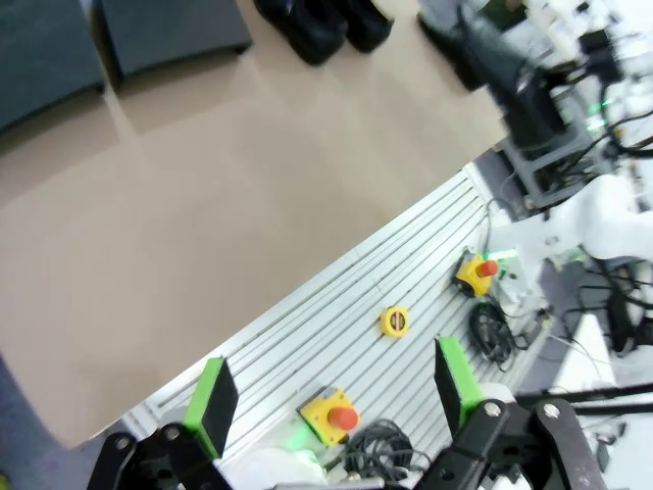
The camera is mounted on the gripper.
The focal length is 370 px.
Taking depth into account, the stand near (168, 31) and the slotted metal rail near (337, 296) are 54.4 cm apart.
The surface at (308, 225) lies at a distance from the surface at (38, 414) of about 45.8 cm.
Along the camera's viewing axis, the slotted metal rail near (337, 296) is 70.5 cm out.
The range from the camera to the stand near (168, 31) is 42.7 cm.
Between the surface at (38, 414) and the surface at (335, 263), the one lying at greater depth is the surface at (335, 263).
